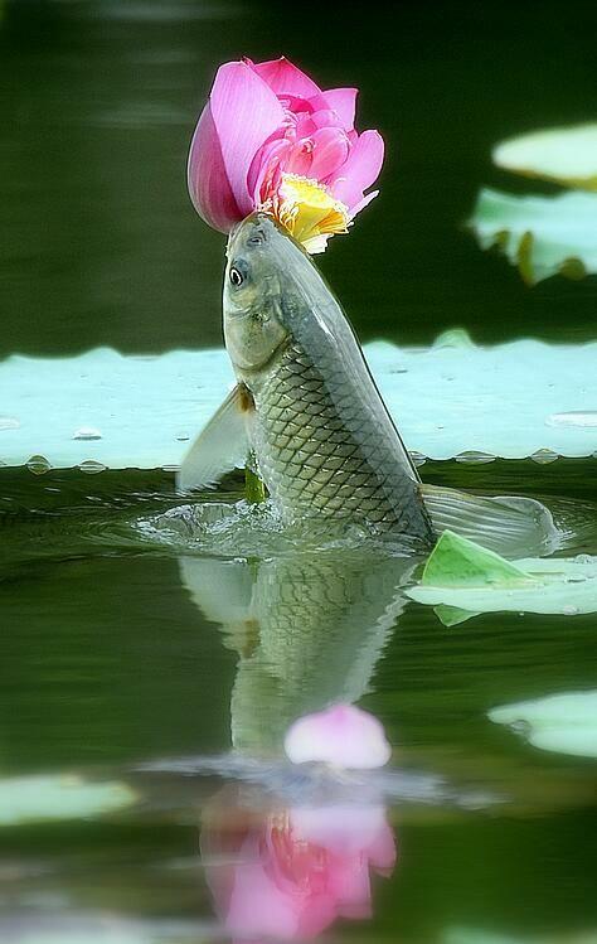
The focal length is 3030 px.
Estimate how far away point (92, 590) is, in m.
2.252
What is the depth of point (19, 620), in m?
2.169
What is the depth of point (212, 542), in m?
2.390
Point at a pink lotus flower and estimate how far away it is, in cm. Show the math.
Position in the image: (281, 153)
Edge pixels: (200, 117), (374, 195)
Size in the image = sqrt((374 - 200)^2 + (195 - 117)^2) = 191 px
True size: about 14.5 cm
Depth = focal length * true size / size in the image = 3030 * 14.5 / 191 = 230.0 cm
